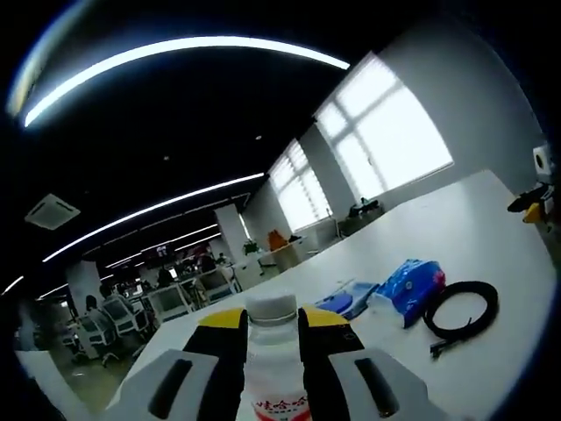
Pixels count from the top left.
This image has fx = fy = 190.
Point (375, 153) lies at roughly 2.21 m from the camera.
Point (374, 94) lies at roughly 1.81 m from the camera.
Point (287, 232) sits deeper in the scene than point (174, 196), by 1.25 m.
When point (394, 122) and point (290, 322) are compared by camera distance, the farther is point (394, 122).
